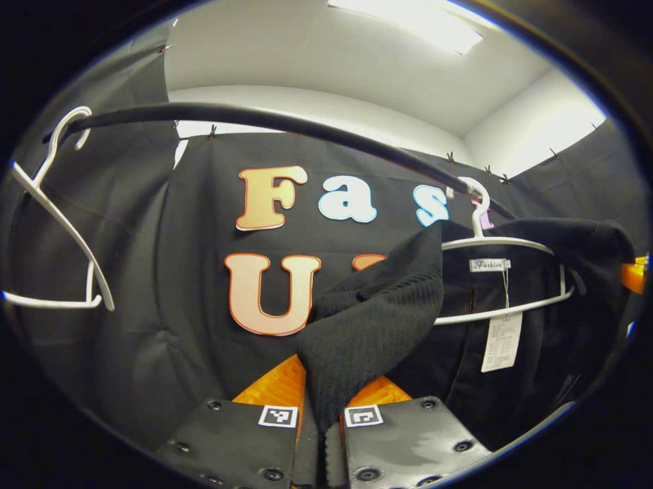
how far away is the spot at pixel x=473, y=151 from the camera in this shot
About 190.6cm
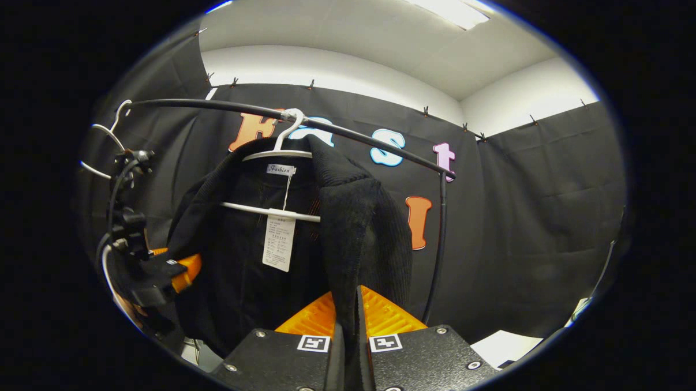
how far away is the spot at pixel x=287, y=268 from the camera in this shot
About 22.6cm
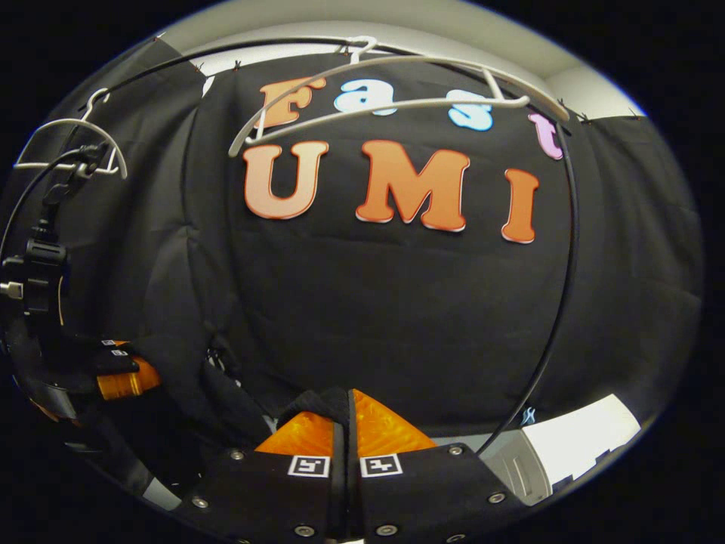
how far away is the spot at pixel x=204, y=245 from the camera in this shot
About 76.4cm
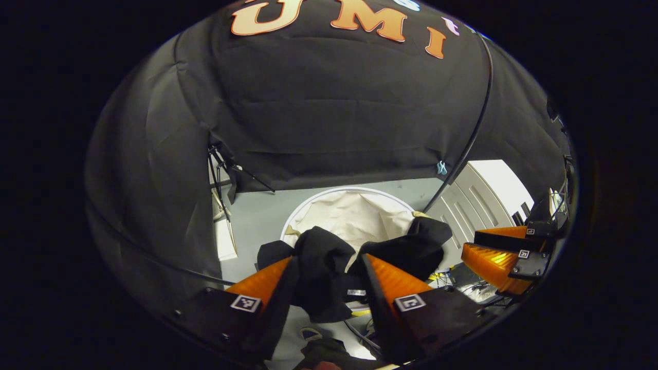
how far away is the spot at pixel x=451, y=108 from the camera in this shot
About 67.6cm
